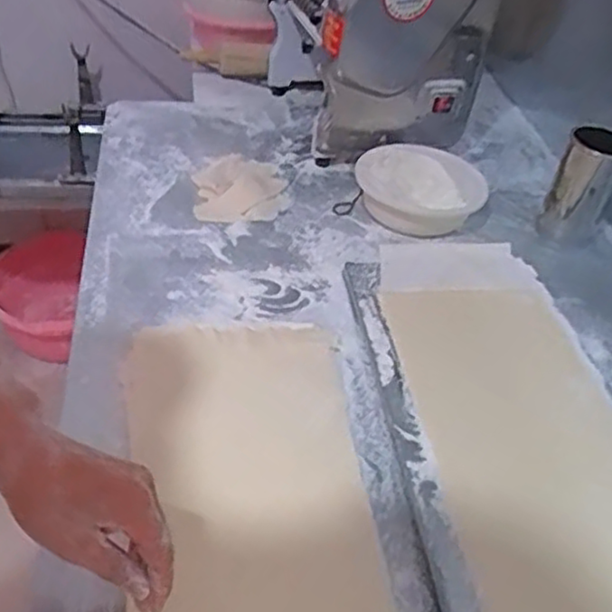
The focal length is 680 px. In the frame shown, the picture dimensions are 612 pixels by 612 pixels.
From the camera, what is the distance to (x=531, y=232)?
1.11m

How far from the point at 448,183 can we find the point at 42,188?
33.97 inches

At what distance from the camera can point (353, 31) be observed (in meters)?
1.05

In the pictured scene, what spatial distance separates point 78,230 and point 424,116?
4.075 ft

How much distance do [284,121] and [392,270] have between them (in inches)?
16.03

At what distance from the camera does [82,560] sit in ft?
1.48

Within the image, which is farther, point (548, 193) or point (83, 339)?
point (548, 193)

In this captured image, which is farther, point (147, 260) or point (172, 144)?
point (172, 144)

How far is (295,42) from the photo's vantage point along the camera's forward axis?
1.21 m

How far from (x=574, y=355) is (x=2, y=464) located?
2.192 ft

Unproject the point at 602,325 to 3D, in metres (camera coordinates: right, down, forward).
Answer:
(0.397, 0.027, 0.927)

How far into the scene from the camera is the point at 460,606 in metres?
0.57

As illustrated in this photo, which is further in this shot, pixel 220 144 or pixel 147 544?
pixel 220 144

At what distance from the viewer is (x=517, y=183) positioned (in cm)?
116.7

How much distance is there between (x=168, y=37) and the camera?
1.45 meters

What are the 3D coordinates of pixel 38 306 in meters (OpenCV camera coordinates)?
(-0.794, 0.000, 2.002)

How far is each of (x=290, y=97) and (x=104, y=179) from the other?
1.265ft

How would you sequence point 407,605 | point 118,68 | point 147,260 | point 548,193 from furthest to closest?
point 118,68
point 548,193
point 147,260
point 407,605

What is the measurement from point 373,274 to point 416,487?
33.6 centimetres

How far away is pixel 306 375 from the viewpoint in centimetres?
76.7

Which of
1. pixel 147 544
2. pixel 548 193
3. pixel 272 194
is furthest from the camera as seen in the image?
pixel 548 193

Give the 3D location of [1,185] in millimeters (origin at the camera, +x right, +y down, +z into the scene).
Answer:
(-632, -249, 1411)

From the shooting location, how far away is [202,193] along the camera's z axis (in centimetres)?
103.1
